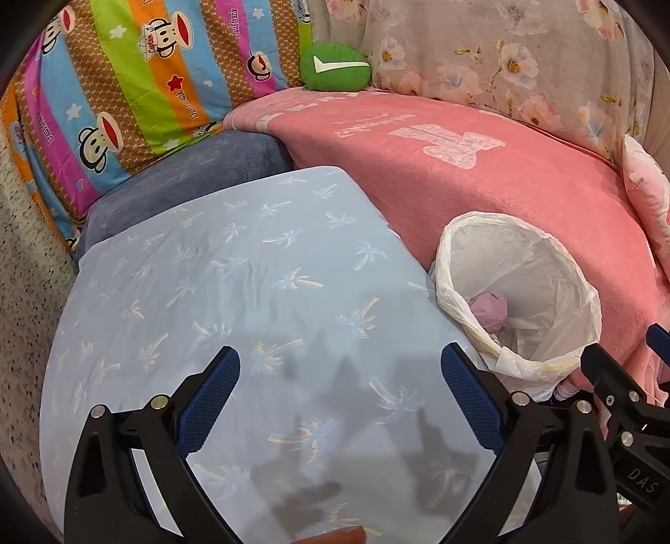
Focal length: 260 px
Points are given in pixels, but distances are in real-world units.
### Checking: how far is pixel 377,349 from pixel 460,73? No need to be exact.
They're about 106 cm apart.

### What is the depth value of pixel 442,195? No need to be exact.
Depth: 41 cm.

### Which sits closer to the camera, pixel 208,290 or pixel 334,345, in this frame?
That would be pixel 334,345.

### Say which is nearer to the lens: pixel 354,421 or pixel 305,312.
Looks like pixel 354,421.

### Distance of pixel 460,73 from the lens? No need to be exact.
69 cm from the camera.

### Report the depth value at pixel 377,349. No need to be exact.
Roughly 23 cm from the viewpoint.

### distance pixel 334,345 and pixel 305,312
No need to be exact.
I get 5 cm.

